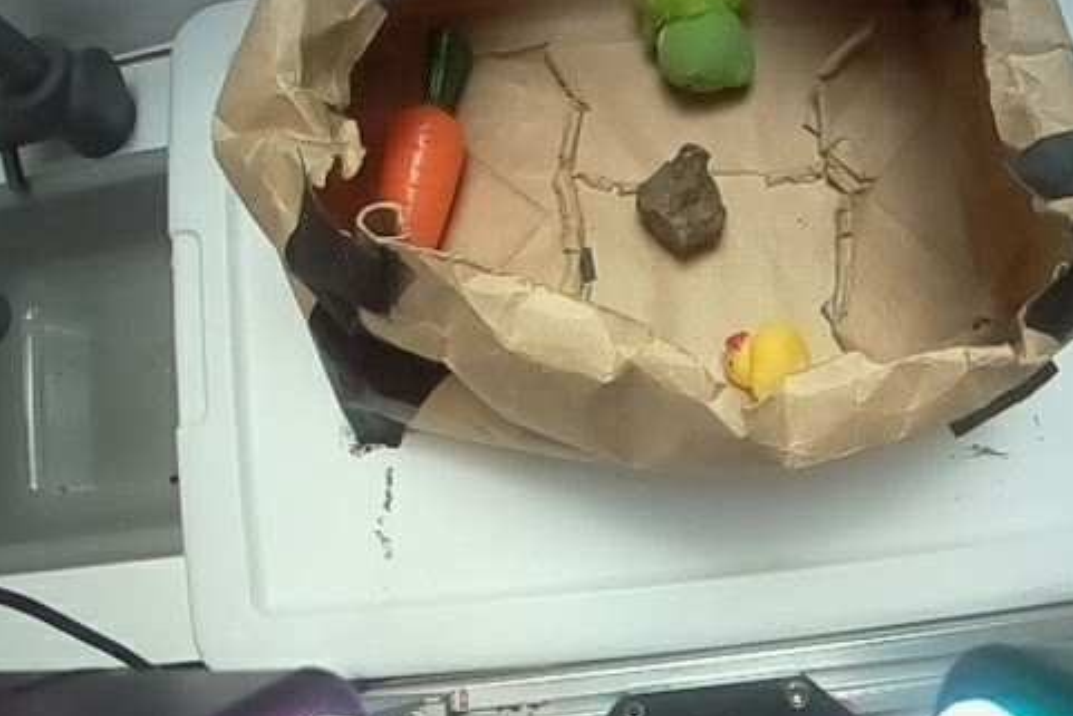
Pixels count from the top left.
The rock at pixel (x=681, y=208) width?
About 0.036m
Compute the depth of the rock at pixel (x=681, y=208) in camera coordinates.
About 0.287m
